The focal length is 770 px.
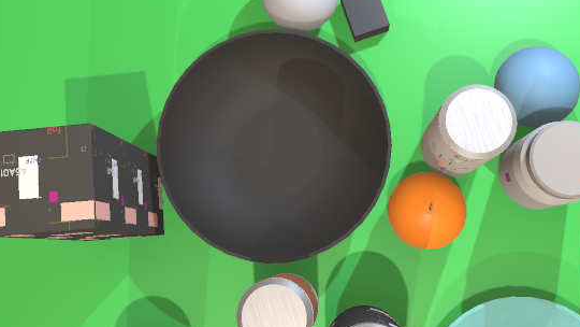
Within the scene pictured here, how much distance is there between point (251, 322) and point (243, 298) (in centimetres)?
1.7

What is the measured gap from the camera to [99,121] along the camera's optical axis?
69.3 centimetres

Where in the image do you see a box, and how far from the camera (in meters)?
[72,185], 0.487 meters

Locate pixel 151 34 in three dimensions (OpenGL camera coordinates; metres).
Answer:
(-0.128, 0.119, -0.699)

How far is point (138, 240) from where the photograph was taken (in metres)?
0.678

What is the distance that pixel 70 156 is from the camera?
19.26 inches

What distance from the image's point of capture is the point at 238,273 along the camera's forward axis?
66.9 centimetres

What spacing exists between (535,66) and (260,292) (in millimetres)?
279

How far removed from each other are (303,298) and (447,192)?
0.157 m

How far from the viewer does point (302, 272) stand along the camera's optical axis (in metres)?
0.665

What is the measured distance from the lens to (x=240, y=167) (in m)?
0.675

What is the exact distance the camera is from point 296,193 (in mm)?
669

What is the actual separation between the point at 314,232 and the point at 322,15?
0.598 ft

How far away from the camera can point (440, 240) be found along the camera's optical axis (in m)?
0.614

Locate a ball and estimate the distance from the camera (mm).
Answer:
(539, 85), 604 mm

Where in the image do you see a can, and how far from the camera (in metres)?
(277, 314), 0.530 metres

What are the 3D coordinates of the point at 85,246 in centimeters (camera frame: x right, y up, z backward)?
(-18.3, -7.4, -68.0)
